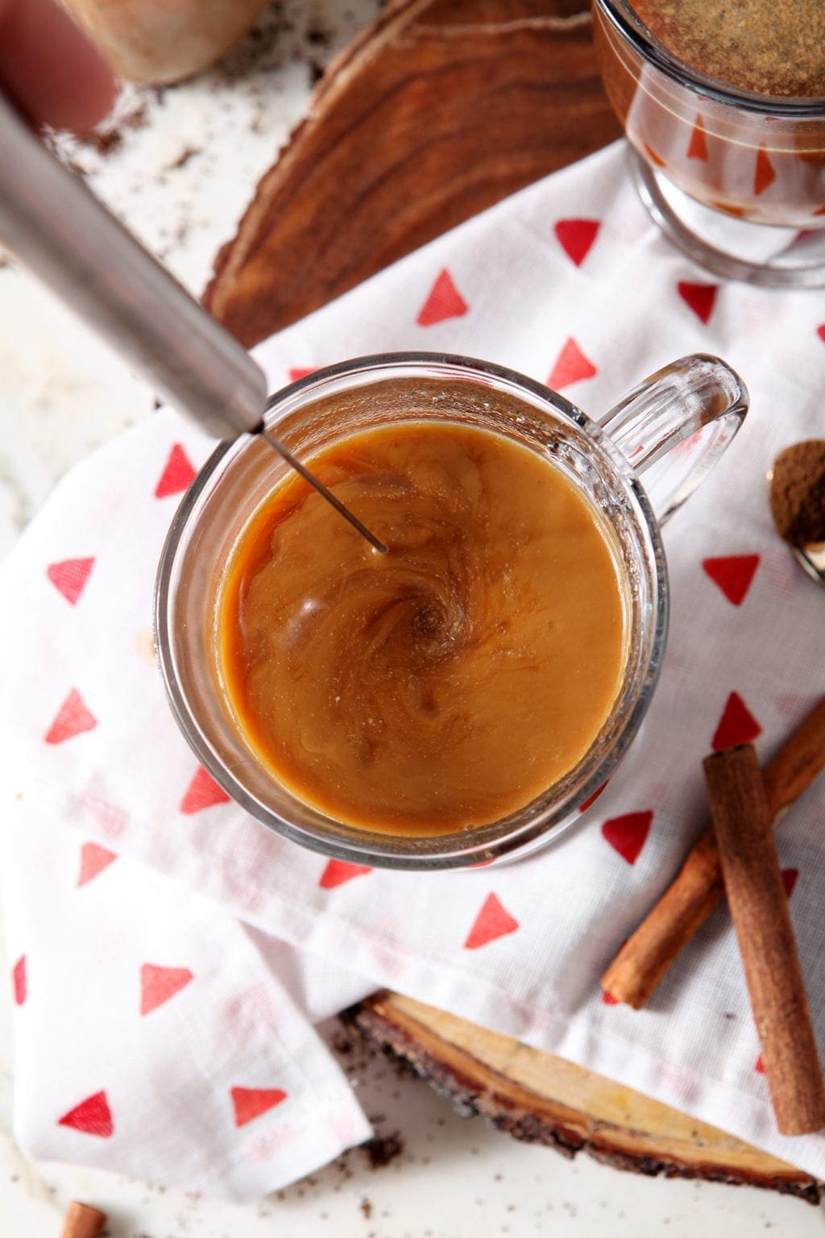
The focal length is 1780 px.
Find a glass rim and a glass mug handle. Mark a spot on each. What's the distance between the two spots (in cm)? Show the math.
Glass rim: at (446, 842), depth ≈ 30.2 cm
Glass mug handle: at (678, 426), depth ≈ 30.9 cm
Gap in the image plane ≈ 8.2 cm
Depth gap = 30.9 - 30.2 = 0.7 cm
Total distance = sqrt(gap in the image plane^2 + depth gap^2) = sqrt(8.2^2 + 0.7^2) = 8.2 cm
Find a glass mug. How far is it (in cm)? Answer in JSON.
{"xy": [457, 397], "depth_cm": 32.8}
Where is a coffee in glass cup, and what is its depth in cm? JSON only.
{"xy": [437, 616], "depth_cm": 31.2}
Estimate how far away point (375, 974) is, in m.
0.343
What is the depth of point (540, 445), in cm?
32.4
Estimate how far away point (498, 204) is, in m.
0.362
